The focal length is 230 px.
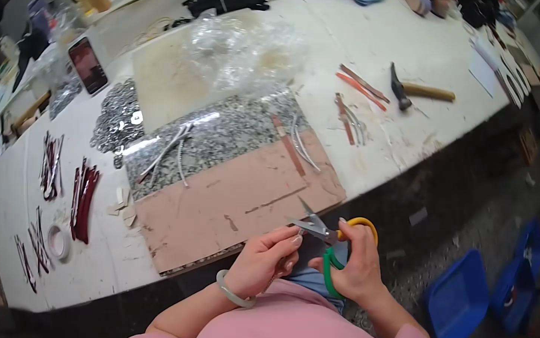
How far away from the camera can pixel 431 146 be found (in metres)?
0.468

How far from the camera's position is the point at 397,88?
48.6cm

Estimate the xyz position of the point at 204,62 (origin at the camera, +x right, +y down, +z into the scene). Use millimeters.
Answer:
(-146, -236, 461)

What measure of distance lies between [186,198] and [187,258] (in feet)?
0.357

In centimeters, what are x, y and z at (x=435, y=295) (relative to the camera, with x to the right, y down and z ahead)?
(90.5, 67.7, 87.1)

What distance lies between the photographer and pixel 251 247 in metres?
0.294

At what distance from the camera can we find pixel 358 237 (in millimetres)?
299

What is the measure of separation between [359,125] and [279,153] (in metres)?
0.197

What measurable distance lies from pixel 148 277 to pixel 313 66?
0.584 metres

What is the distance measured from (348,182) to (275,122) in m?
0.185

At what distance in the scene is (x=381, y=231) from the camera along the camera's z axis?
42.63 inches

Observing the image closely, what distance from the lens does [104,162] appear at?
17.05 inches

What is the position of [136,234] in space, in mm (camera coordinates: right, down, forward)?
(-275, 131, 402)

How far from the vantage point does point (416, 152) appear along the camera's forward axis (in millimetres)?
463

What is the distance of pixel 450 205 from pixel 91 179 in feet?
5.661

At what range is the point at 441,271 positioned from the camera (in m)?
1.063

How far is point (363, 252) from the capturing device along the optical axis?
0.966 feet
